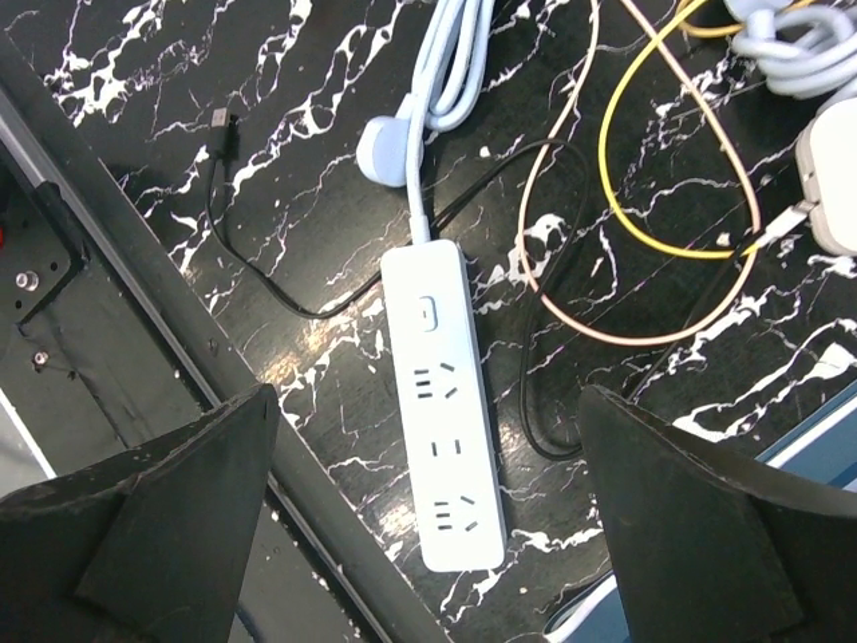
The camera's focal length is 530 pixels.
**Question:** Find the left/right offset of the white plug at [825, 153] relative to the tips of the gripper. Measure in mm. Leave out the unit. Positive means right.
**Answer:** +168

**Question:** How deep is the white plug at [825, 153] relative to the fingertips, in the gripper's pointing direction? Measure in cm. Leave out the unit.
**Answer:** 12

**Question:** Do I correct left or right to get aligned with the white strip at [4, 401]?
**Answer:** left

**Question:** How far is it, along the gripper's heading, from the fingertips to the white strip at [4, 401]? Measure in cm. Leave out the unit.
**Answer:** 12

